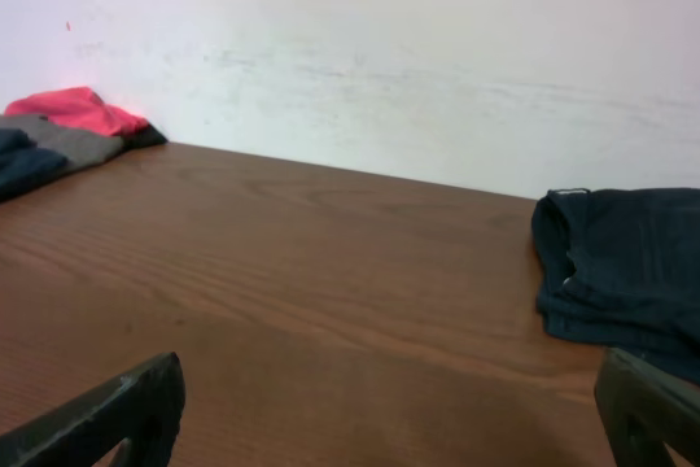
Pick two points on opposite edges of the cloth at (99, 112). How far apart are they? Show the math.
True size ≈ 18.3 cm
Edges: (28, 97), (147, 122)
Apparent size = √((147 - 28)² + (122 - 97)²) = 122 px
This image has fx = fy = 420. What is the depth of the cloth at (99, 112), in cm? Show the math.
Distance from the camera = focal length × true size / apparent size = 420 × 18.3 / 122 = 63.0 cm
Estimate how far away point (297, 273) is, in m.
0.415
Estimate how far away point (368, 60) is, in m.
0.567
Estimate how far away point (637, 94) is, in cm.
50.8
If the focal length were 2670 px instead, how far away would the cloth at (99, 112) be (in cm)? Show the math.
Distance from the camera = focal length × true size / apparent size = 2670 × 18.3 / 122 = 400.5 cm
